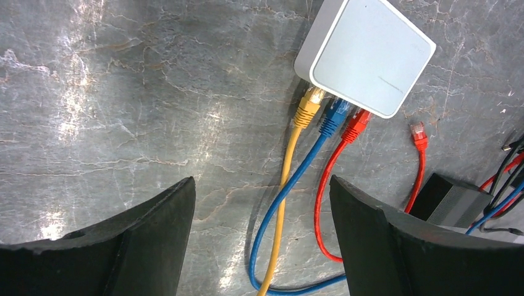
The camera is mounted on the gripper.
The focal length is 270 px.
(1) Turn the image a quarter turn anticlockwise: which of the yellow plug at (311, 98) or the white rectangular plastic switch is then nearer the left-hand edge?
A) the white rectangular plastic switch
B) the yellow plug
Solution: A)
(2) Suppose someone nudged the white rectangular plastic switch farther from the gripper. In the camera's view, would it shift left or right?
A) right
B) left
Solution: A)
